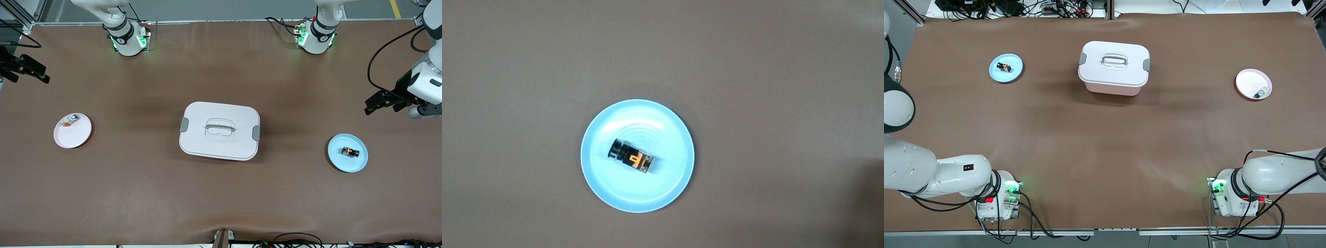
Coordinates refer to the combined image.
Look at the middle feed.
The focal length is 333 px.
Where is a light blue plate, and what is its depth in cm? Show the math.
Position in the image: (636, 197)
Opposite edges: (580, 156), (695, 156)
Apparent size = 695 - 580 = 115 px
Actual size: about 18.8 cm
Distance = focal length * actual size / apparent size = 333 * 18.8 / 115 = 54.4 cm
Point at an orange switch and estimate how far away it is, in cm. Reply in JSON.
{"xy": [632, 158], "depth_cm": 52.0}
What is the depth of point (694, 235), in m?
0.569
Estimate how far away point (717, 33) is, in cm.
55.1
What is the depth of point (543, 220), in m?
0.561
